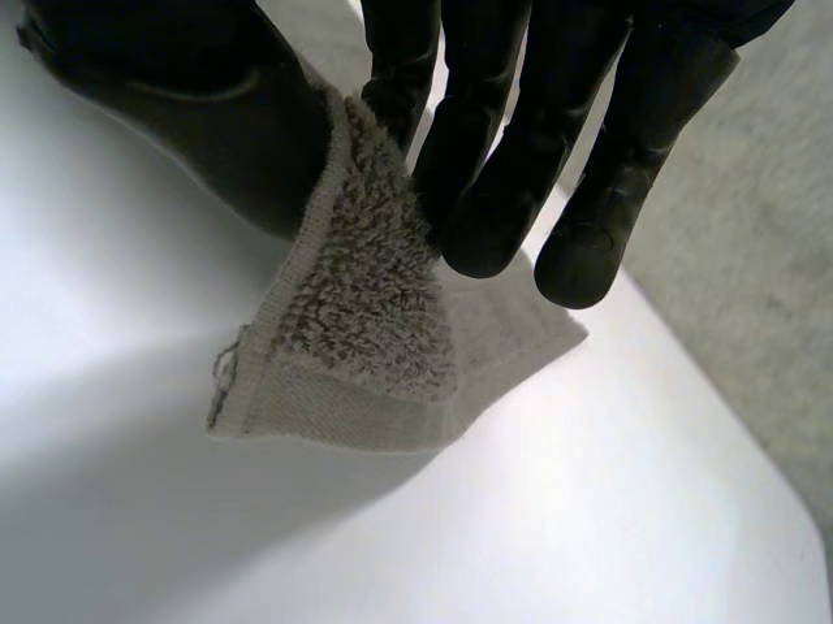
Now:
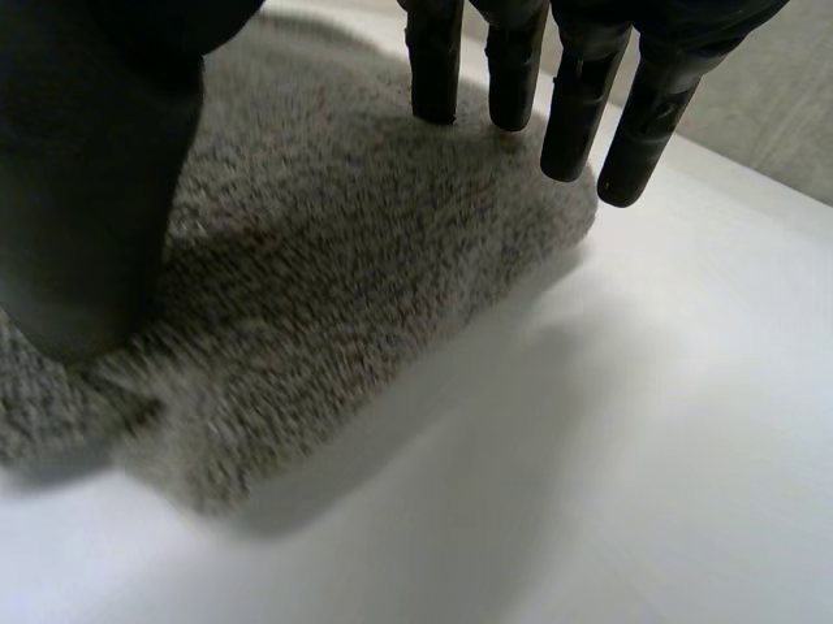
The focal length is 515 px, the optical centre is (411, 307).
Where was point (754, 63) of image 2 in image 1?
out of view
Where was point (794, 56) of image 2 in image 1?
out of view
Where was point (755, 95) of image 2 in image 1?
out of view
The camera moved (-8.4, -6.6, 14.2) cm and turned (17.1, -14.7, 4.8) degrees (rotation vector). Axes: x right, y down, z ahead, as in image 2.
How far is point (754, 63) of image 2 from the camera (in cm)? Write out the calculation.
Match in image 1: out of view, so can't triangulate
Depth by eye: about 53.8 cm
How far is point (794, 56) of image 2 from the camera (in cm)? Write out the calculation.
Match in image 1: out of view, so can't triangulate
Depth by eye: about 51.2 cm
